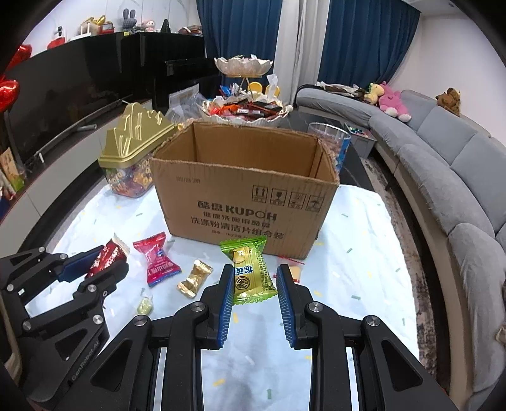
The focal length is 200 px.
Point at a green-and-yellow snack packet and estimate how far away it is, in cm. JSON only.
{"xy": [253, 283], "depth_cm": 11.3}
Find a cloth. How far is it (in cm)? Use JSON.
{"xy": [354, 270], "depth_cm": 29.0}
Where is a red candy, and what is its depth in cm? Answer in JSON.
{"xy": [160, 267], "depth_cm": 25.3}
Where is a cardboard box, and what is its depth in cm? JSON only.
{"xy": [225, 181], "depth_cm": 21.4}
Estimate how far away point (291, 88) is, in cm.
207.4
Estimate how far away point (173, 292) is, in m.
0.246
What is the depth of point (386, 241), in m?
0.336
